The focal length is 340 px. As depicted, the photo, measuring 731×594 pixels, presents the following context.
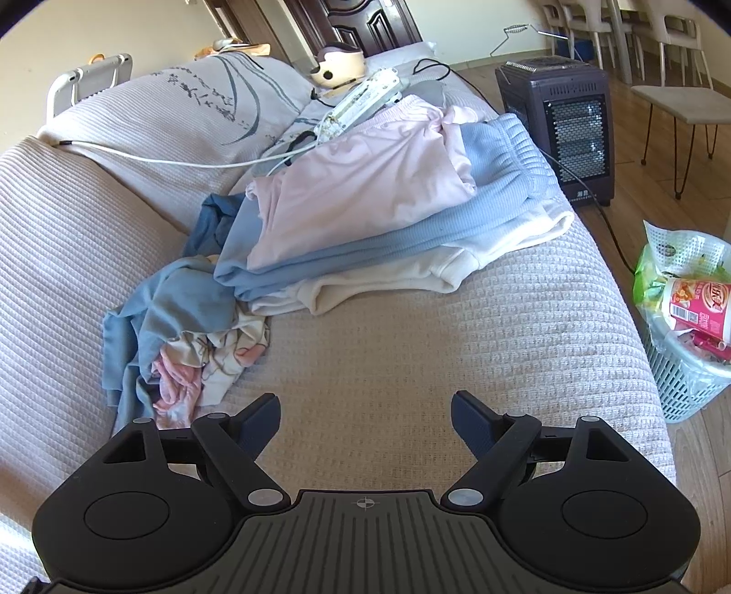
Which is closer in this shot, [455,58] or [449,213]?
[449,213]

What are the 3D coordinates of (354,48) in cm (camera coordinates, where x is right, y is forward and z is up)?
(-5.9, 121.9, 122.4)

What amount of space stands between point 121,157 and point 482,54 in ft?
10.59

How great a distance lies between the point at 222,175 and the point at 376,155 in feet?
1.75

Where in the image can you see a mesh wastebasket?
[685,379]

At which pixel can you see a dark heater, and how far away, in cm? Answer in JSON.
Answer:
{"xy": [562, 133], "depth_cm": 65.0}

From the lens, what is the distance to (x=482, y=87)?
1.92m

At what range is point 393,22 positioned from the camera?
7.636 feet

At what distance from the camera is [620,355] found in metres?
0.21

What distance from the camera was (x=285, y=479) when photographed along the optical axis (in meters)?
0.24

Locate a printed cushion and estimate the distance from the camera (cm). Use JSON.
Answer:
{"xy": [205, 100], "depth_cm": 76.7}

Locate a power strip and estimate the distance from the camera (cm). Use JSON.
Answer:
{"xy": [365, 98], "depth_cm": 48.6}

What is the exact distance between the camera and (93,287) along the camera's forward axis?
383 mm

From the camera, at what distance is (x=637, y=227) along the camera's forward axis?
27.78 inches

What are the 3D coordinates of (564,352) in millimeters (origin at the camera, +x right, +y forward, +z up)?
(142, 216, -27)

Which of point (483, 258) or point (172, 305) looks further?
point (172, 305)

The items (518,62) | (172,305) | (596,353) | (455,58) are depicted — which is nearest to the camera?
(596,353)

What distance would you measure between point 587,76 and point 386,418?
867 mm

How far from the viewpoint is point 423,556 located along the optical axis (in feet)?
0.14

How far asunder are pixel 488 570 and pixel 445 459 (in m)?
0.17

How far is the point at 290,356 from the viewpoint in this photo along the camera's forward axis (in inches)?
12.79

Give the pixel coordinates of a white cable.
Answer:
(201, 165)
